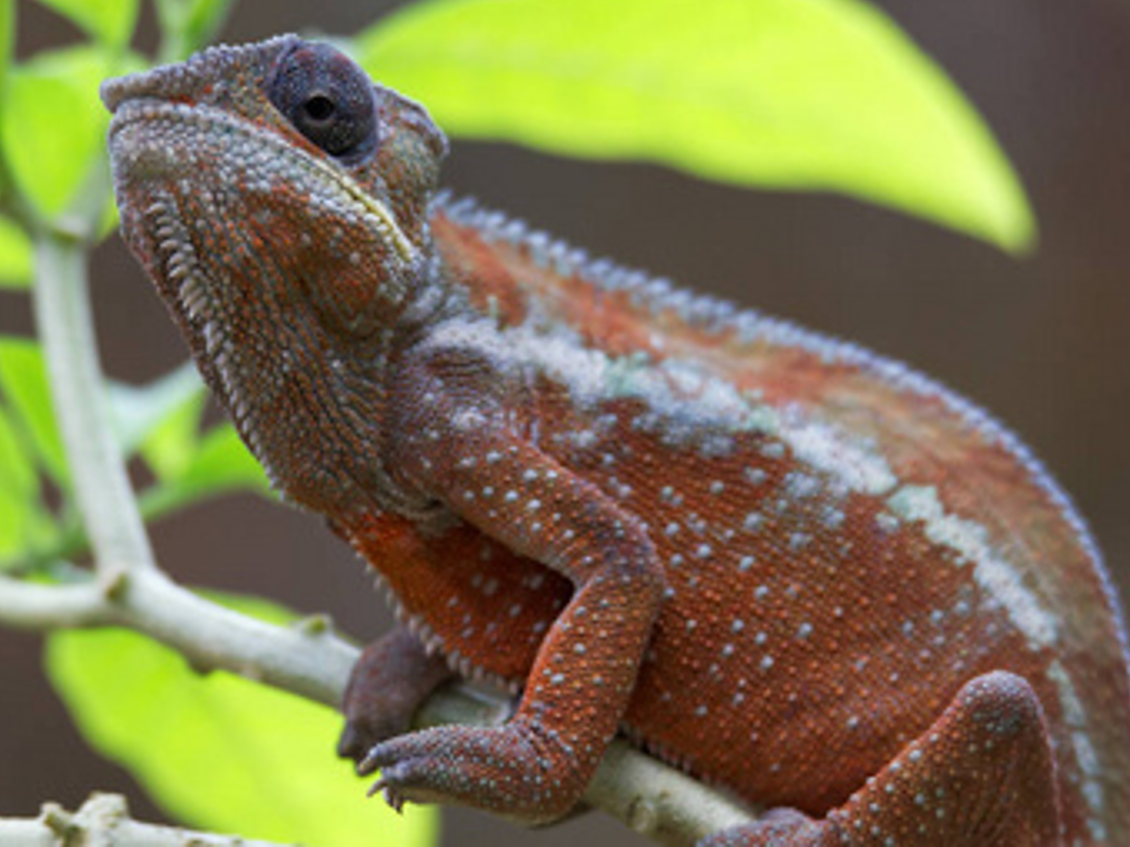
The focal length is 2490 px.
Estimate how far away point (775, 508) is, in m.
0.212
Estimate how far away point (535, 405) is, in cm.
21.2
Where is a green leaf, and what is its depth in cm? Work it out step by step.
Location: (705, 81)
Edge pixels: (371, 28), (998, 148)
Apparent span = √((998 − 371)² + (148 − 28)²) = 638 px
True span ≈ 6.5 cm
Distance = focal length × true span / apparent span = 2490 × 6.5 / 638 = 25.4 cm
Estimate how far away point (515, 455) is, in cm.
20.4
